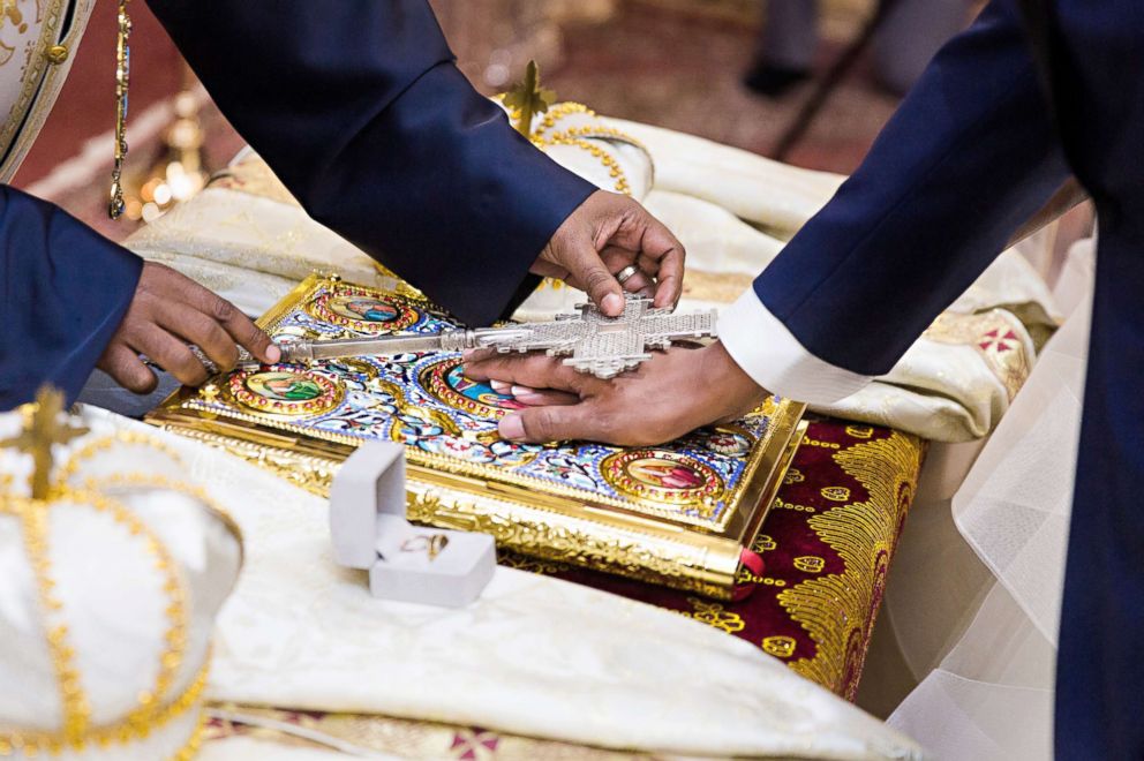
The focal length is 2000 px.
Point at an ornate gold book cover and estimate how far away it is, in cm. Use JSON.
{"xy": [484, 469], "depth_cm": 107.9}
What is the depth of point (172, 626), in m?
0.791
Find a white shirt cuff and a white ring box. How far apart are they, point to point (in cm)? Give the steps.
White shirt cuff: at (781, 355), depth ≈ 110.4 cm
White ring box: at (399, 539), depth ≈ 97.2 cm
Difference across the image ≈ 21.9 cm
Depth difference = 110.4 − 97.2 = 13.2 cm
Distance = √(difference across the image² + depth difference²) = √(21.9² + 13.2²) = 25.6 cm
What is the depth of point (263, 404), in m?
1.119
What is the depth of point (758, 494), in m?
1.088
